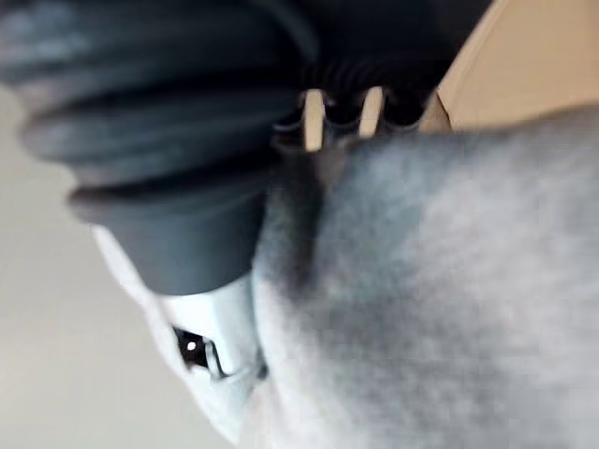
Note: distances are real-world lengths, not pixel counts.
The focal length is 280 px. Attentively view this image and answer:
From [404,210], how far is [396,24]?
0.136 ft

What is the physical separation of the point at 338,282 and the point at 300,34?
0.190 feet

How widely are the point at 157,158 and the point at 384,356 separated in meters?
0.066

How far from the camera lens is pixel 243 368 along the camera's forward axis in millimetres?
90

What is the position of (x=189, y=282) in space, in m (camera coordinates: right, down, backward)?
(-0.028, 0.013, -0.078)

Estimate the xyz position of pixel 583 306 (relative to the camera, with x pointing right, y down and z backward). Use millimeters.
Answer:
(54, 13, -51)

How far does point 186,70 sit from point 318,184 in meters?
0.039

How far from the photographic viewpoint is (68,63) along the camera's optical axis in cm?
5.3

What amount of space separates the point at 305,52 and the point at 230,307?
0.069 m

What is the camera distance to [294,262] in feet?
0.246

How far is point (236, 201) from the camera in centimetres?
6.4

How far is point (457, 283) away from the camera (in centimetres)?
6.3

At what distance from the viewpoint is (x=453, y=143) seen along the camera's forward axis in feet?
0.232

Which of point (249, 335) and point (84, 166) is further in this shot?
point (249, 335)

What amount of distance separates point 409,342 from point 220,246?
49 millimetres

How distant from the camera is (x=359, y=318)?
6.8 cm

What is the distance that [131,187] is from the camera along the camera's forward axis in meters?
0.061

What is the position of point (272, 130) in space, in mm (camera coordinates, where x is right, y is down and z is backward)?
(-4, -25, -66)

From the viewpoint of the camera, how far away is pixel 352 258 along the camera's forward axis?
7.1 cm

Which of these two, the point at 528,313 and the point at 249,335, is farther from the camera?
the point at 249,335

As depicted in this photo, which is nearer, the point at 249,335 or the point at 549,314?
the point at 549,314
